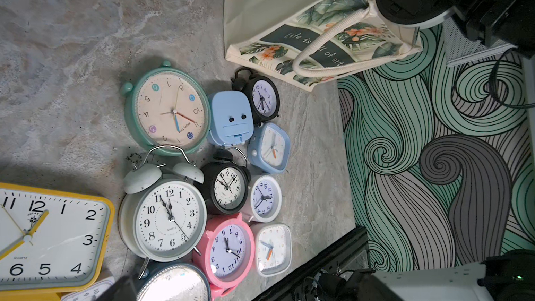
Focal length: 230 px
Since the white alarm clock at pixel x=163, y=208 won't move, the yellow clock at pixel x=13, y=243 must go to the right in the image to meet it.
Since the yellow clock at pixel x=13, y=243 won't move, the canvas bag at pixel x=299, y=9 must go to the left in the image to meet it.
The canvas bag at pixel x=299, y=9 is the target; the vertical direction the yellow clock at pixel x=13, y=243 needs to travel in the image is up.
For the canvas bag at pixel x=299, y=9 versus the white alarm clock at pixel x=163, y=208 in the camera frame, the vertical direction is up.
